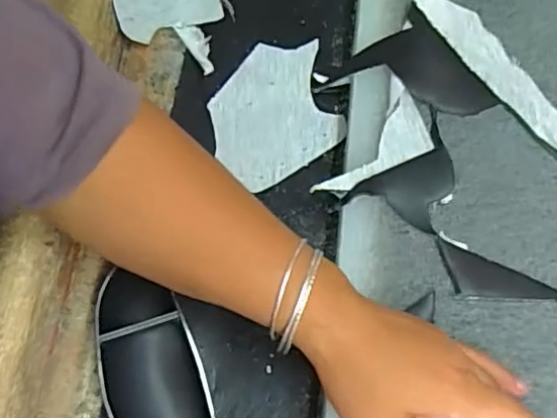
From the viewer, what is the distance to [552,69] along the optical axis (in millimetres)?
468

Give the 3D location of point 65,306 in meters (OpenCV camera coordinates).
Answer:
(-0.149, 0.068, 0.414)

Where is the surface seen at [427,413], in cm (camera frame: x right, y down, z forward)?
(8.0, 10.9, 31.7)

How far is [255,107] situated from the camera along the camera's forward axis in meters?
0.49

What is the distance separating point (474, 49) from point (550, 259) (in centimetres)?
17.4

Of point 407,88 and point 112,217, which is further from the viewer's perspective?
point 407,88

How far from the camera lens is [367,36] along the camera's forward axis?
0.47m

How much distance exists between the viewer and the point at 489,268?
40.7cm

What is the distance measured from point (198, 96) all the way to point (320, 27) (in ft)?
0.43

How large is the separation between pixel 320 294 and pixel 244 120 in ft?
0.64

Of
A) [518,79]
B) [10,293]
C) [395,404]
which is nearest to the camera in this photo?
[395,404]

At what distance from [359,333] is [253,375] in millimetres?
117

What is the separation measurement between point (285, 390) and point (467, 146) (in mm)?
222

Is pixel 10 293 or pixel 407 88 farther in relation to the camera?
pixel 407 88

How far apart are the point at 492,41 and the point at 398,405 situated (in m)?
0.31

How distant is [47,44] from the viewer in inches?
11.90

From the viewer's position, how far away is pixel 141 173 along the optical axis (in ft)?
1.08

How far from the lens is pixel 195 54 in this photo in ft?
1.57

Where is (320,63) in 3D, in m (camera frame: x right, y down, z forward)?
(0.037, -0.127, 0.518)

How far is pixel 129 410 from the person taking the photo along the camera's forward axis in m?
0.38

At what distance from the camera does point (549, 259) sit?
410mm

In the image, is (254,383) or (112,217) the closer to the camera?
(112,217)

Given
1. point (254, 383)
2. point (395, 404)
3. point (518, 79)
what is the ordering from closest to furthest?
point (395, 404)
point (254, 383)
point (518, 79)
